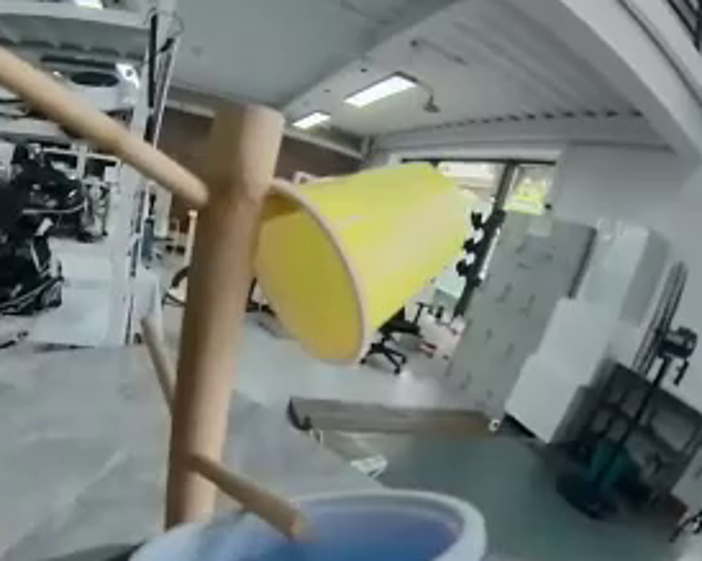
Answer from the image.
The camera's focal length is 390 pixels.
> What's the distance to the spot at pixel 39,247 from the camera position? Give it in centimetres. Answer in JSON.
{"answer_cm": 111}
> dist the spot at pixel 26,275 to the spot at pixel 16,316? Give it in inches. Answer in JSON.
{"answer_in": 7}
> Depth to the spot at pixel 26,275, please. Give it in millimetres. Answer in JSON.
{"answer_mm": 1350}
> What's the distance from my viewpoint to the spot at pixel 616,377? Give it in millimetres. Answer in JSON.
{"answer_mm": 2466}
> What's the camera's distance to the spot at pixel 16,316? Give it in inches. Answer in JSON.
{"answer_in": 50}
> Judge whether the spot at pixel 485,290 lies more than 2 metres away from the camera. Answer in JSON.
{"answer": true}
